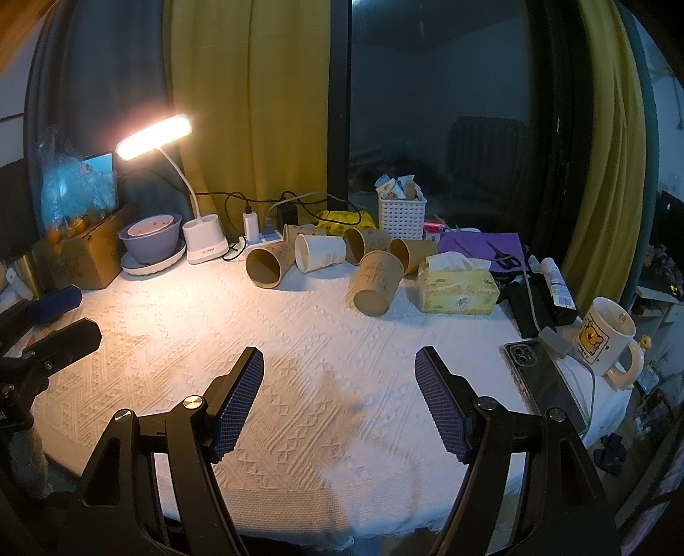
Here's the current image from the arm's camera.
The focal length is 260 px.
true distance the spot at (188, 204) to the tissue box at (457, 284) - 58cm.
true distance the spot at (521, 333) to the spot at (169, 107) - 76cm.
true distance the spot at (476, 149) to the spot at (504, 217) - 34cm.
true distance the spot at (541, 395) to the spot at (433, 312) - 20cm.
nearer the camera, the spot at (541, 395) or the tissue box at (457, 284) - The spot at (541, 395).
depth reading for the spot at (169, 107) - 37cm.
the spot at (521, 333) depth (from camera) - 32cm.
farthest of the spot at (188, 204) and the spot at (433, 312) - The spot at (188, 204).
